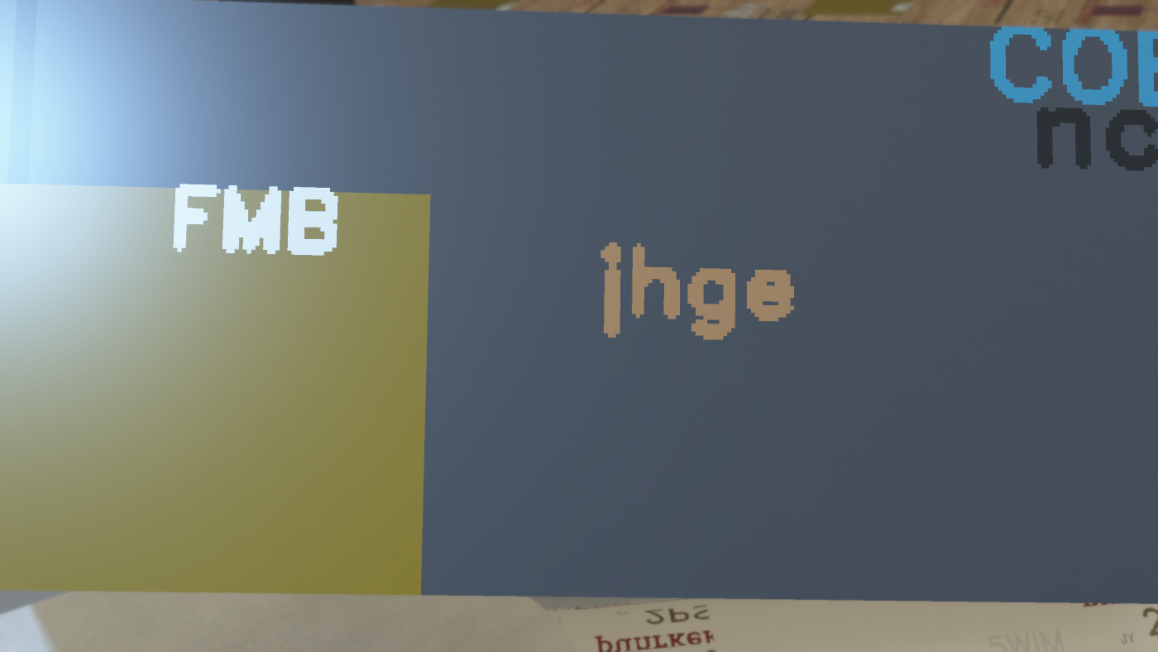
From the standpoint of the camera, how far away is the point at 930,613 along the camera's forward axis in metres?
0.298

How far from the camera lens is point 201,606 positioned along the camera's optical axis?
0.332m

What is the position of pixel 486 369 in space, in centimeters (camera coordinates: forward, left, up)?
(17.1, 0.9, -0.4)

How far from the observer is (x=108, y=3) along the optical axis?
0.173 m

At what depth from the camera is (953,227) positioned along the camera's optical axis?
0.577 feet

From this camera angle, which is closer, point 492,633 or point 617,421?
point 617,421

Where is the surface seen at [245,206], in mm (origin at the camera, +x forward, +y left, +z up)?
(172, 32, 11)

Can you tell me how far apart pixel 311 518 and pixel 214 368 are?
0.017 meters

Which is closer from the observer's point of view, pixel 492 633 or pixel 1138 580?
pixel 1138 580

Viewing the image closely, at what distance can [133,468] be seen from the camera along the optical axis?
0.168 metres

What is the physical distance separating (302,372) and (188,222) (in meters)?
0.018

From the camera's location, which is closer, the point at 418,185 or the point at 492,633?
the point at 418,185

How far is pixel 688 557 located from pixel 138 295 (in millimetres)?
58

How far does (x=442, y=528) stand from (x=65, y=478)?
0.116ft

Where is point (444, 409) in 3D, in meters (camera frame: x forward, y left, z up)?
(0.171, 0.013, -0.008)

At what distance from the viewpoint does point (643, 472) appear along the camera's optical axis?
171mm

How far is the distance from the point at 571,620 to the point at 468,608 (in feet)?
0.060

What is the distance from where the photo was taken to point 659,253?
0.570 feet

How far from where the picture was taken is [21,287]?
0.555 ft

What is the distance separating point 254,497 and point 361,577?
0.013 metres

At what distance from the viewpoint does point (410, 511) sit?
169mm
